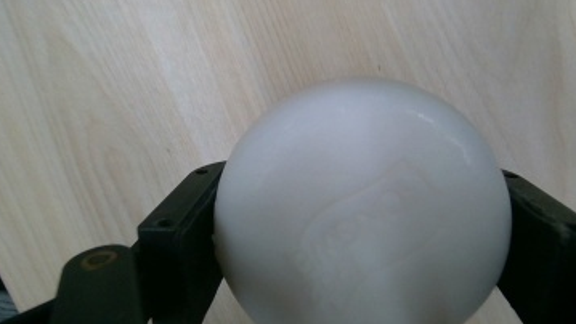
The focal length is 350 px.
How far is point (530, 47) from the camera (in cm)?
13.9
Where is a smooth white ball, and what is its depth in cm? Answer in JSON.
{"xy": [361, 217], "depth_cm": 6.6}
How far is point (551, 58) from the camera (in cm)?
13.9
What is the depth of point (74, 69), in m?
0.14
